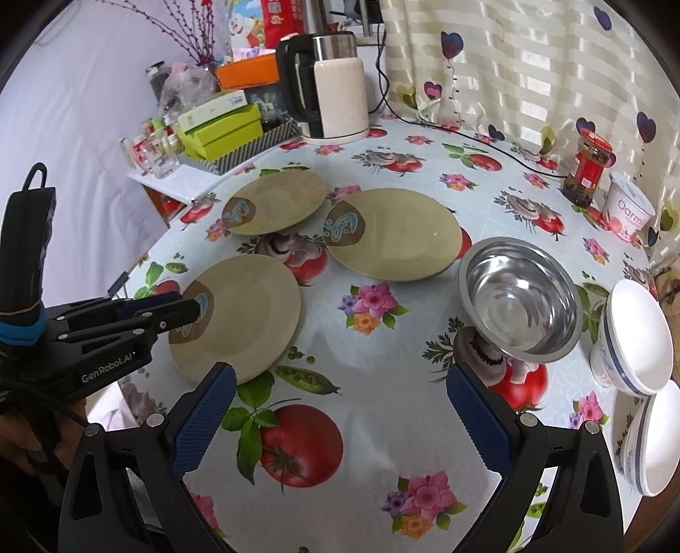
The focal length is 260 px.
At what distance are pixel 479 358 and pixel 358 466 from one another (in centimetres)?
12.9

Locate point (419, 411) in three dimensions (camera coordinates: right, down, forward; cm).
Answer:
(6.0, 9.2, 17.6)

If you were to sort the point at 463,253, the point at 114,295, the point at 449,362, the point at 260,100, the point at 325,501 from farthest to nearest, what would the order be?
the point at 260,100, the point at 114,295, the point at 463,253, the point at 449,362, the point at 325,501

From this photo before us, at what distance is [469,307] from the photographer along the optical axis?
0.583ft

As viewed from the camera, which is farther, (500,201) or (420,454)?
(500,201)

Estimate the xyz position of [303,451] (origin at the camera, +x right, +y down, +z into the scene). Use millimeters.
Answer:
(-27, 121, 168)

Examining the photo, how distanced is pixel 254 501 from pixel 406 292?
0.226 metres

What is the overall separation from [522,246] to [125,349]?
0.311 meters

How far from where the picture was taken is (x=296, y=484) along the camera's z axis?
152 millimetres

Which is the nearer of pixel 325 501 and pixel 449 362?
pixel 325 501

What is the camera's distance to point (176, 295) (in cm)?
18.3

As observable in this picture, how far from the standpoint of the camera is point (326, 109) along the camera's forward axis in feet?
1.307

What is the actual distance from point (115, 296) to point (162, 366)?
19.7 centimetres

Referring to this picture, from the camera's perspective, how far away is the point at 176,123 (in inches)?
21.99

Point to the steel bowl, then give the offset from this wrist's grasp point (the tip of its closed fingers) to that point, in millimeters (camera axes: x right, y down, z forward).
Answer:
[520,297], offset (179, -28, 85)

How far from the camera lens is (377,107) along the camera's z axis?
1.773 ft

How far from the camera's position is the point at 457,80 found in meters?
0.361

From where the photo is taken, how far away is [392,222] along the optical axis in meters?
0.288
